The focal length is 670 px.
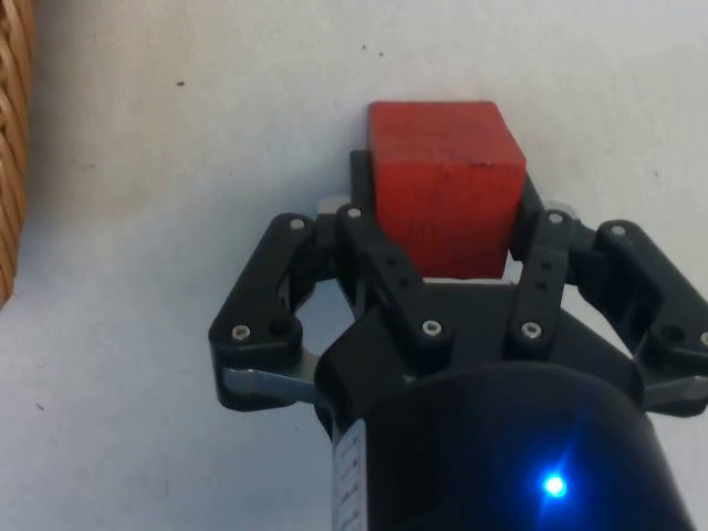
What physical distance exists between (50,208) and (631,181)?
0.24m

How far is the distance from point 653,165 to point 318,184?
141mm

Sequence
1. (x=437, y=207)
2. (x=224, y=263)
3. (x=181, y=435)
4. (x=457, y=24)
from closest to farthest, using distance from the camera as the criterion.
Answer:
(x=437, y=207)
(x=457, y=24)
(x=224, y=263)
(x=181, y=435)

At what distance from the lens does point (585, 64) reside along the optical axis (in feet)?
0.83

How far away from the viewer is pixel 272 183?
0.27 metres

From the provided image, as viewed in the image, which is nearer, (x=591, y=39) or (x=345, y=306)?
(x=591, y=39)

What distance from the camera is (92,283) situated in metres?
0.29

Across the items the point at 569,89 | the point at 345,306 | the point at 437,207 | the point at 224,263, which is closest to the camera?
the point at 437,207

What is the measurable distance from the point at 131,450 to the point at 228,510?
2.91 inches

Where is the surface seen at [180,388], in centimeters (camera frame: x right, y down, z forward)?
(-8.6, 5.4, 33.0)

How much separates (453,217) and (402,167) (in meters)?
0.02

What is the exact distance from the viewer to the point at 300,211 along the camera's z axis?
276 millimetres

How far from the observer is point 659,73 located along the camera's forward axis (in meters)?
0.26

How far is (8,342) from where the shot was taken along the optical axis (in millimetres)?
300

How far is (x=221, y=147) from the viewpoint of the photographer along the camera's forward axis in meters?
0.26

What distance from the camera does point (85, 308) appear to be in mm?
294

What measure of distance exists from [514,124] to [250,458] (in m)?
0.22

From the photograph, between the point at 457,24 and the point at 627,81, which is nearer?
the point at 457,24

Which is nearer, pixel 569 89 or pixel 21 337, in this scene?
pixel 569 89

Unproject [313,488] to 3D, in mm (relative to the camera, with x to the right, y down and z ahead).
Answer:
(-25, 122, 389)

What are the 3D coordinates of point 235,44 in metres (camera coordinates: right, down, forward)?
(-0.042, -0.080, 0.233)

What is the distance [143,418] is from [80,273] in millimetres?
92

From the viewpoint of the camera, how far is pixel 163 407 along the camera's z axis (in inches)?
13.23
